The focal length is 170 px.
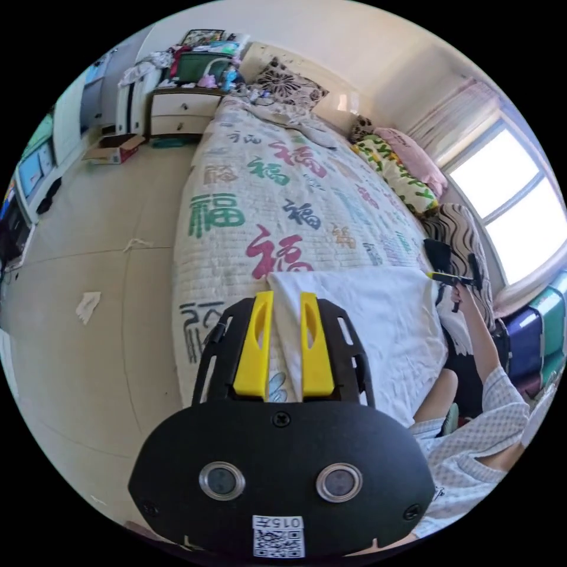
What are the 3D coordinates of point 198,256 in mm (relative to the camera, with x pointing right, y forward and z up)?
(-120, 204, 43)

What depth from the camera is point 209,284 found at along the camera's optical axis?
0.635 feet

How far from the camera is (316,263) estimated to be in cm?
28.5

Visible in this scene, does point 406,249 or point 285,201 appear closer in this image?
point 285,201

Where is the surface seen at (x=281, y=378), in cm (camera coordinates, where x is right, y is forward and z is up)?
(-0.5, 17.5, -10.5)

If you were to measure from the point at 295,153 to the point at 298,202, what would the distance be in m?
0.297

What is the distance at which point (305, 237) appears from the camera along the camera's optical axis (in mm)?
299

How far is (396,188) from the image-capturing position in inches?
40.53

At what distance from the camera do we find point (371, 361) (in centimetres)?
25.4

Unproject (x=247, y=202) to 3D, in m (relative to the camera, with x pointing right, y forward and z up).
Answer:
(-0.071, 0.273, 0.154)

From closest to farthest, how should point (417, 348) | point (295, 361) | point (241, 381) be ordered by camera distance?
point (241, 381)
point (295, 361)
point (417, 348)

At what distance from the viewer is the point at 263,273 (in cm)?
22.7

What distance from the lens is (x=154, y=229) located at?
593mm

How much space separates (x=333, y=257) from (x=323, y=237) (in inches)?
1.87

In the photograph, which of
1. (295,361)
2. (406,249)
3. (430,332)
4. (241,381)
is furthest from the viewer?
(406,249)

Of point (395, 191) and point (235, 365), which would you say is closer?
point (235, 365)

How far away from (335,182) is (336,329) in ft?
1.836

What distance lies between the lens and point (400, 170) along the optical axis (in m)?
0.989

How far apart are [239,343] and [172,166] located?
130.2cm

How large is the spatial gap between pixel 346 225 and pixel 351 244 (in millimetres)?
58

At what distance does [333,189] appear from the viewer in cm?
43.7

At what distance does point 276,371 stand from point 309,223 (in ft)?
0.901

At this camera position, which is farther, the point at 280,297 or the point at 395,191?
the point at 395,191
